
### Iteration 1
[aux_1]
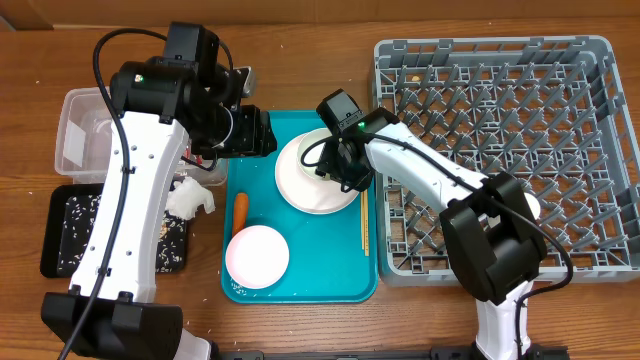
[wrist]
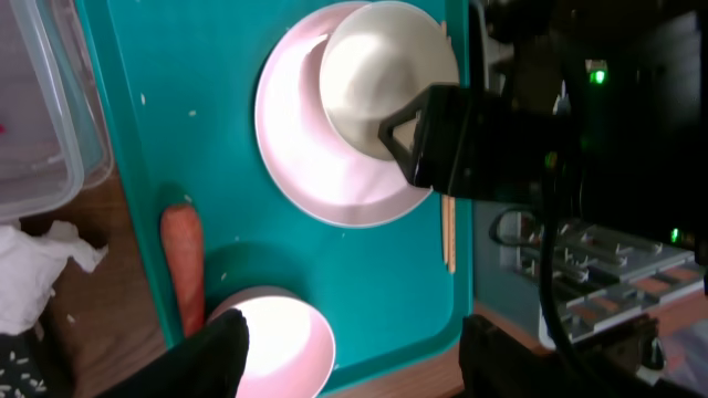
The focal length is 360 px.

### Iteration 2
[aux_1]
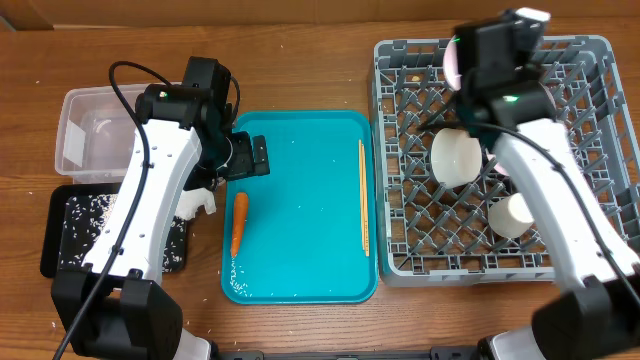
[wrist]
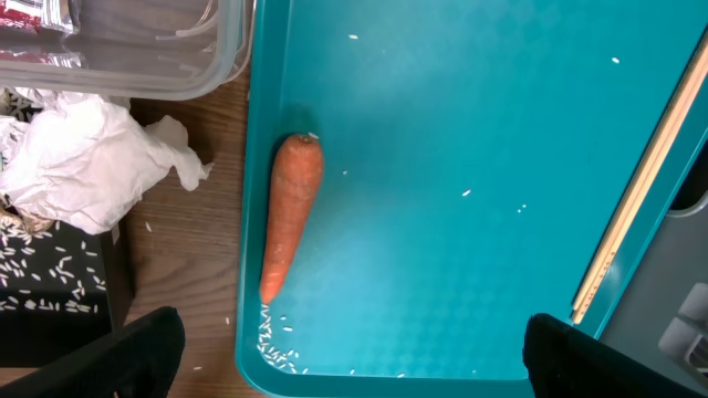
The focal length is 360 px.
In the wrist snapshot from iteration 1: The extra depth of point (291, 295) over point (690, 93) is nineteen centimetres.
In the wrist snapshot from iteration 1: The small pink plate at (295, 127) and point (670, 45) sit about twenty-four centimetres from each other.
